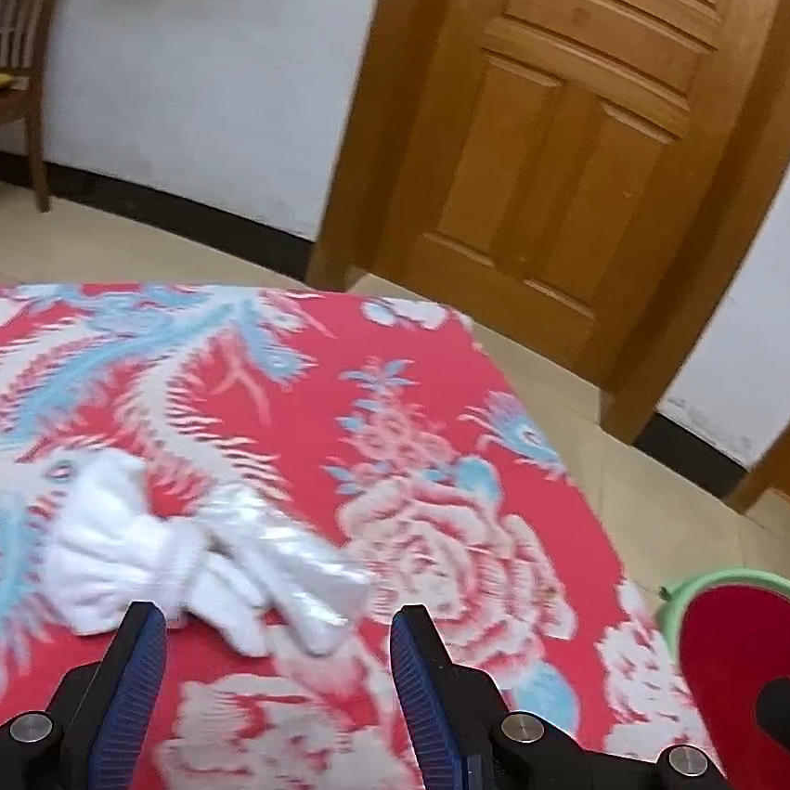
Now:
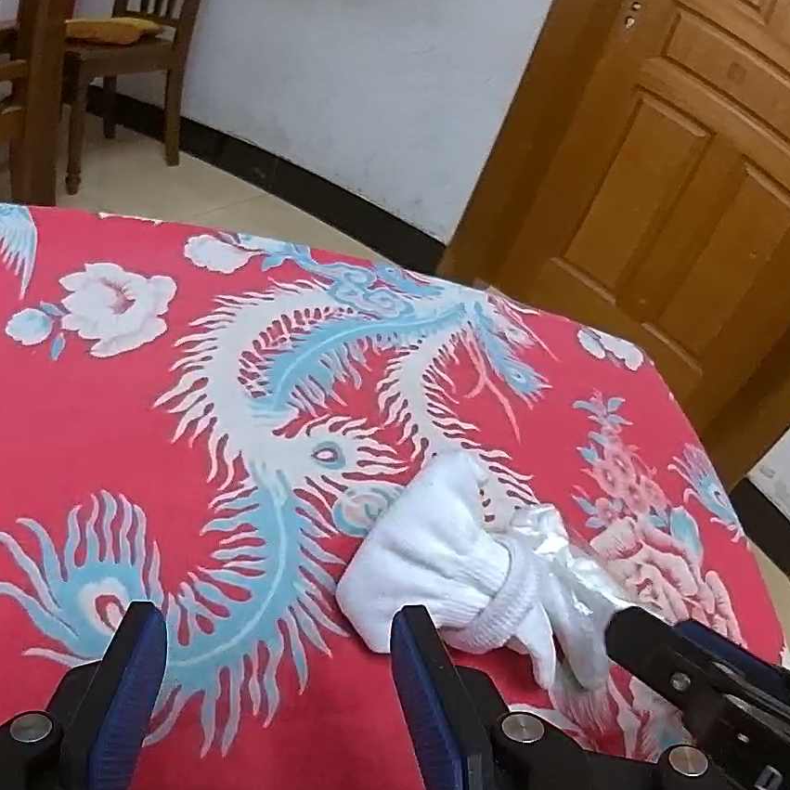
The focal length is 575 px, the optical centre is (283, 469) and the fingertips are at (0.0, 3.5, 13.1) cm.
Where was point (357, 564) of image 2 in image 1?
[48, 562]
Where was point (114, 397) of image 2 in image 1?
out of view
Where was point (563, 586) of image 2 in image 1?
[263, 555]
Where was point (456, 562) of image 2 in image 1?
[112, 547]
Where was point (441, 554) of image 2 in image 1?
[98, 542]
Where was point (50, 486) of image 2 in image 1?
out of view
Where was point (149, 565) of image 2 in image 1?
out of view
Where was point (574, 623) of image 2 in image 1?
[282, 589]
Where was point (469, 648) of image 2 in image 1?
[170, 624]
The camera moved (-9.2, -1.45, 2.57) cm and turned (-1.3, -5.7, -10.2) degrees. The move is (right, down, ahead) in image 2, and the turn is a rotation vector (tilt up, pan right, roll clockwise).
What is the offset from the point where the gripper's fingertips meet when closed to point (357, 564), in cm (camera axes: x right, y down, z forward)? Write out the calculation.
In image 1: (48, 562)
Lens distortion: too large to triangulate
Depth ~ 17.3 cm
Right of the camera = (x - centre x) * depth / focal length = (357 - 283) * 17.3 / 575 = 2.2 cm
Down from the camera = (y - centre y) * depth / focal length = (564 - 469) * 17.3 / 575 = 2.9 cm
From the fingertips = (right, down, depth) - fingertips = (2.2, 2.9, 17.3) - (0.0, 3.5, 13.1) = (2.2, -0.6, 4.2) cm
Would the fingertips close on that exact spot? no
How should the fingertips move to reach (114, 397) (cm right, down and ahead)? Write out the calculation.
In image 1: out of view, so can't triangulate
Depth ~ 22.5 cm
Right of the camera ~ -6.8 cm
Down from the camera ~ -2.9 cm
From the fingertips = (right, down, depth) - fingertips = (-6.8, -2.9, 22.5) - (0.0, 3.5, 13.1) = (-6.8, -6.4, 9.4) cm
Would the fingertips close on that exact spot? no
